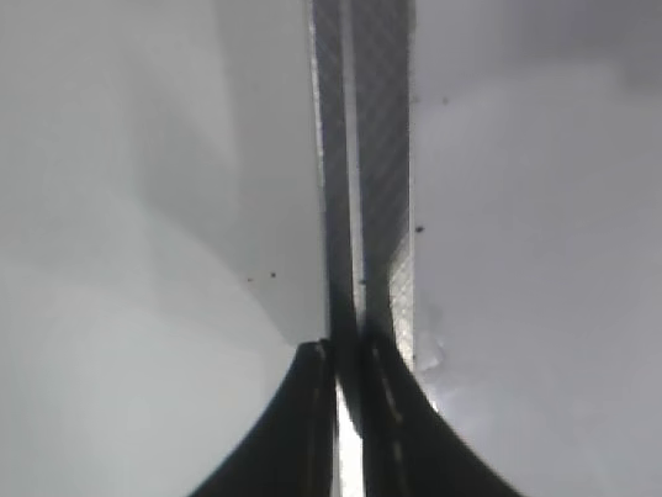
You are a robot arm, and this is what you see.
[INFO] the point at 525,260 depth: 12.4 cm
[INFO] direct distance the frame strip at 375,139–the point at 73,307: 7.0 cm
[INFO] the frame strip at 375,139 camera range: 11.2 cm
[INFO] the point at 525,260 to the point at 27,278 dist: 10.0 cm
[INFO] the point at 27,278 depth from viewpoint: 12.2 cm
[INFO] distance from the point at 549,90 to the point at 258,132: 5.4 cm
